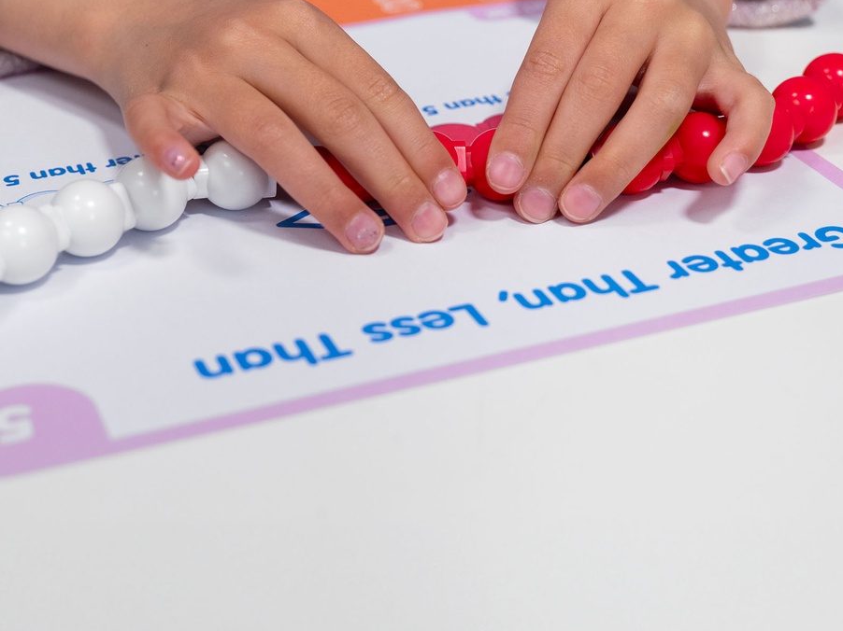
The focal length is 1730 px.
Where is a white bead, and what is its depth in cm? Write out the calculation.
Pixel: (90, 217)
Edges: (77, 180), (104, 252)
Span in the image = sqrt((104 - 77)**2 + (252 - 180)**2) = 77 px
Actual span ~ 2.1 cm
Distance from the camera = focal length * actual span / span in the image = 1730 * 2.1 / 77 = 47.2 cm
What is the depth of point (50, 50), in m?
0.576
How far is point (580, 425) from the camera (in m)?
0.422
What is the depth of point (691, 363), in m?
0.441
